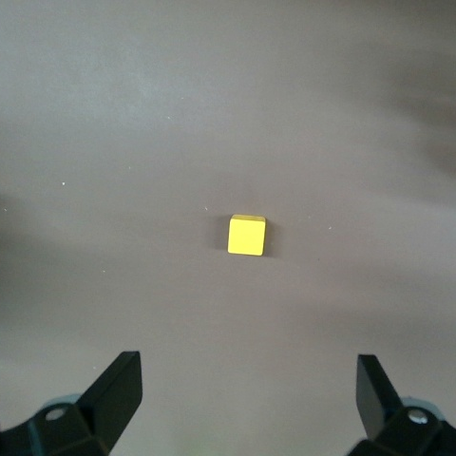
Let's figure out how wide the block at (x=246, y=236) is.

2.2 inches.

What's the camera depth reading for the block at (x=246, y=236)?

20.6 inches.

